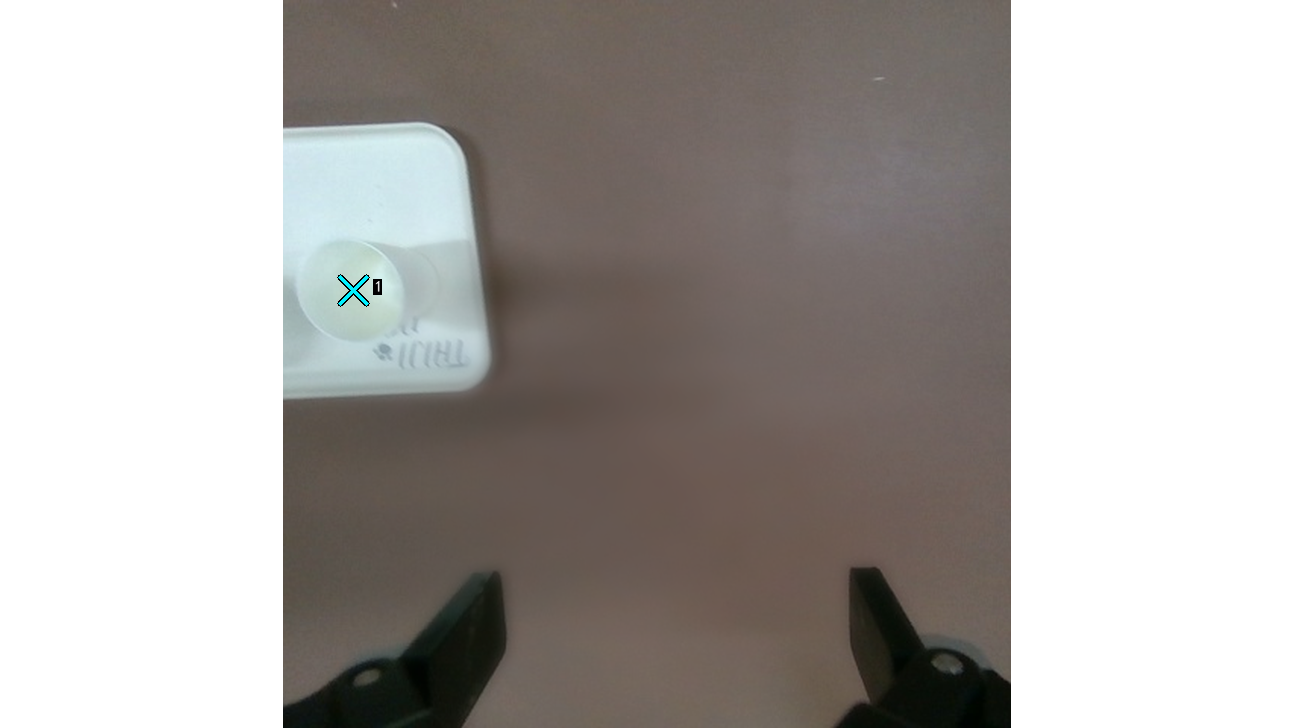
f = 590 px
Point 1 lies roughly 421mm from the fingertips.
